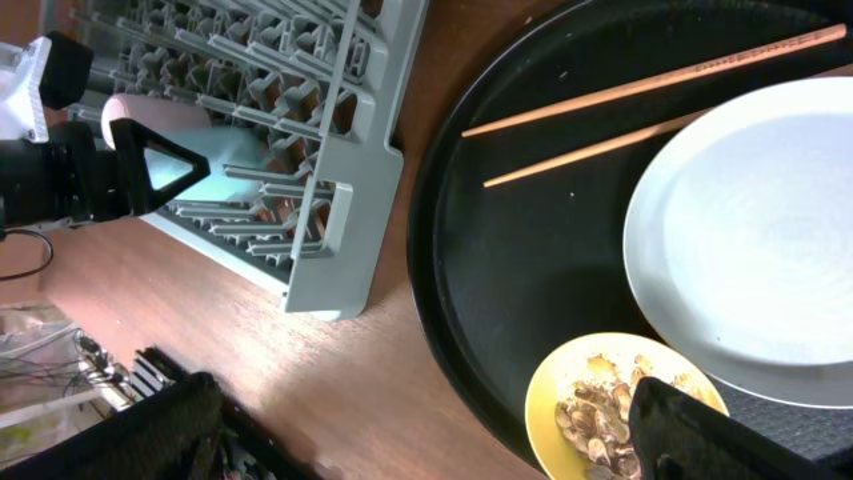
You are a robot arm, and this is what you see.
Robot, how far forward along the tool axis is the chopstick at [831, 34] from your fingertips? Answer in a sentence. The forward offset of the chopstick at [831, 34] from the gripper's fingertips along the tool axis is 0.211 m.
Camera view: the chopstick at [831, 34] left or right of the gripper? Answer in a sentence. To reach the chopstick at [831, 34], the hand has to go right.
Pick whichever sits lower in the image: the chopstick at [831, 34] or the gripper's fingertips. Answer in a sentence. In the image, the gripper's fingertips appear lower than the chopstick at [831, 34].
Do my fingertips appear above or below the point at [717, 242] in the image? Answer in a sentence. In the image, the fingertips are below the point at [717, 242].
